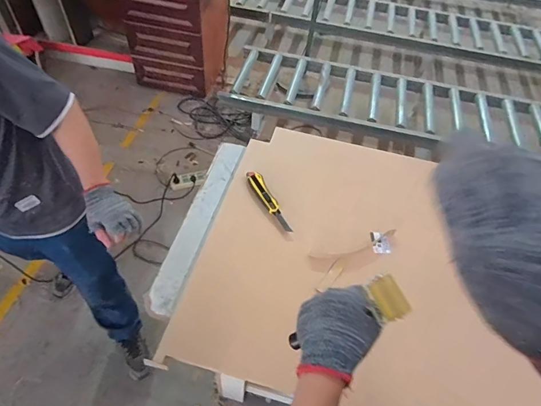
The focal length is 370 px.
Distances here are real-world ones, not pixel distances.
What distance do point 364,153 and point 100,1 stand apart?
2.107 meters

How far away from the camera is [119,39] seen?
256.7 centimetres

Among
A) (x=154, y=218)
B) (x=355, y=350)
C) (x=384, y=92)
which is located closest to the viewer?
(x=355, y=350)

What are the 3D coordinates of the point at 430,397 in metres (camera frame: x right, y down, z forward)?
(0.323, 0.392, 0.750)

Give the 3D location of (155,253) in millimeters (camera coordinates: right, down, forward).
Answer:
(-545, 238, 1766)

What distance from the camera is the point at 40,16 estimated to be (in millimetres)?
2340

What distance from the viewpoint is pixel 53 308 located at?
1.567 metres

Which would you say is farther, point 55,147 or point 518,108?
point 518,108

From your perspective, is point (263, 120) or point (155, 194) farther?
point (263, 120)

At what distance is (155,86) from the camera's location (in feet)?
7.939

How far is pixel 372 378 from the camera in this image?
78.1 cm

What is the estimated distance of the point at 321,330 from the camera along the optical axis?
469 mm

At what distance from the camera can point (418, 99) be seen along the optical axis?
2.420 meters

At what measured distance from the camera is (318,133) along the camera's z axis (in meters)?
2.261

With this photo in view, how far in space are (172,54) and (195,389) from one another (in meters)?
1.911

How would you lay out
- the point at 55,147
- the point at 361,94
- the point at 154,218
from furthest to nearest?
1. the point at 361,94
2. the point at 154,218
3. the point at 55,147

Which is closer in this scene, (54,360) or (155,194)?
(54,360)

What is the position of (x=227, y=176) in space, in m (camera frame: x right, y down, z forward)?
(-0.116, -0.072, 1.008)

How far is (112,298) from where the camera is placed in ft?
4.327

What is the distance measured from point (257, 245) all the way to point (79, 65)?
2296 millimetres

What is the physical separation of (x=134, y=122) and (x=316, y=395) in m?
2.165

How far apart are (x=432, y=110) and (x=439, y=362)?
1989 millimetres

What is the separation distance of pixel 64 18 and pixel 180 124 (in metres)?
1.040
